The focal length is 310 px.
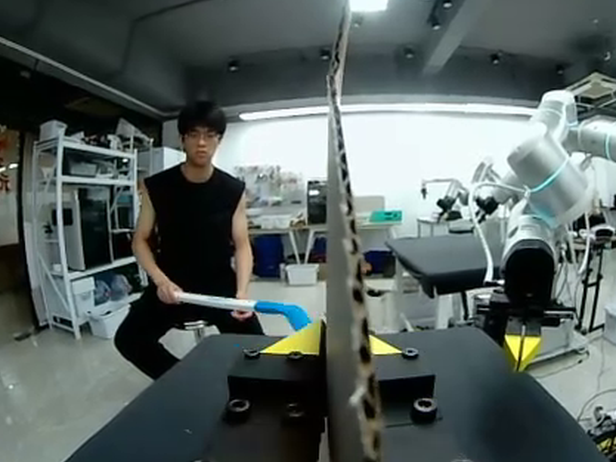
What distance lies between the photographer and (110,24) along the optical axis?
2513 millimetres

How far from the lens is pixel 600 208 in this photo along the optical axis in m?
3.53

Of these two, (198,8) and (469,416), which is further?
(198,8)

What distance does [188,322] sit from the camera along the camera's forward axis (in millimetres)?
1200

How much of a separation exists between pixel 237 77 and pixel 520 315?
5130 millimetres

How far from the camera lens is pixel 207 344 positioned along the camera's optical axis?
0.68 m

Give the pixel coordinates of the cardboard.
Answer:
(346, 304)

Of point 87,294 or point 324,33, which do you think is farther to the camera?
point 324,33

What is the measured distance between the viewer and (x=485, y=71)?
405.1 centimetres

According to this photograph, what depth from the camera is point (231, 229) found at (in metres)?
1.31

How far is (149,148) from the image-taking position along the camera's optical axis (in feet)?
11.97

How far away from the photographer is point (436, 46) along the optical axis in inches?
124.95

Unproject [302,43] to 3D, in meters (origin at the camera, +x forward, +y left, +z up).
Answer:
(3.784, 0.127, 2.599)

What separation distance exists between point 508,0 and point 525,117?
2815 mm

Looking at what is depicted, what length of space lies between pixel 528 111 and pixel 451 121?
165.8 cm

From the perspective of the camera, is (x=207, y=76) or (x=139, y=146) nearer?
(x=139, y=146)

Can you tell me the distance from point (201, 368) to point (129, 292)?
2980mm

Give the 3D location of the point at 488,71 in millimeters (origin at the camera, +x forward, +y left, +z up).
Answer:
(4042, -2957, 2625)
